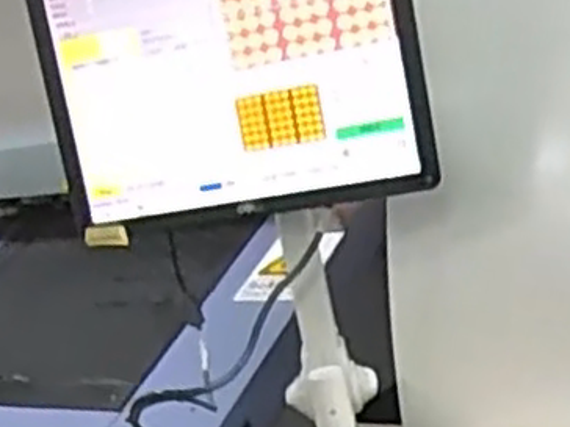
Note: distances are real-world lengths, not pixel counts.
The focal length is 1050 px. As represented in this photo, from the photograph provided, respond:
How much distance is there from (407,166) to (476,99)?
0.514 feet

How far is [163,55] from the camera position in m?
1.030

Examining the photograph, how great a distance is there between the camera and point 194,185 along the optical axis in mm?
1047

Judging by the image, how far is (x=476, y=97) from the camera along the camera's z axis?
3.602 ft

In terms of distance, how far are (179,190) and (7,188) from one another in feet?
5.089

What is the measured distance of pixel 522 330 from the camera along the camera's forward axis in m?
1.037

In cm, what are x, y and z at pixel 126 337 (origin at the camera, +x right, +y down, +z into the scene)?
(-34.9, 27.3, 230.9)

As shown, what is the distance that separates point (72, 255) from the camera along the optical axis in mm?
2411

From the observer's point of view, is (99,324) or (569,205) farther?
(99,324)

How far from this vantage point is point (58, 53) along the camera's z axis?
1053 millimetres

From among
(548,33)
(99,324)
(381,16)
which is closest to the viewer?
(381,16)

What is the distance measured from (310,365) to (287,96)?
11.57 inches

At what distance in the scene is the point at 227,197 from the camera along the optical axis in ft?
3.408

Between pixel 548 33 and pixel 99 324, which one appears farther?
pixel 99 324

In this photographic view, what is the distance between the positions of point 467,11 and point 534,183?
0.200m

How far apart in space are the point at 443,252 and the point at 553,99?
7.47 inches

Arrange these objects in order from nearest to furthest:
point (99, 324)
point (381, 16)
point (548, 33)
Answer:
point (381, 16)
point (548, 33)
point (99, 324)

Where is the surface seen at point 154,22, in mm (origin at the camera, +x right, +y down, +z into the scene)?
(-126, -183, 1031)

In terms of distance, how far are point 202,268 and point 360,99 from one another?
4.067ft

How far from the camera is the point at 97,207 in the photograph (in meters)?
1.078

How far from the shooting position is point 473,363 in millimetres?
1055

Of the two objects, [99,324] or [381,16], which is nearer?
[381,16]

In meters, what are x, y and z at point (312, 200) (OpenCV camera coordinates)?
(0.027, -0.012, 1.026)
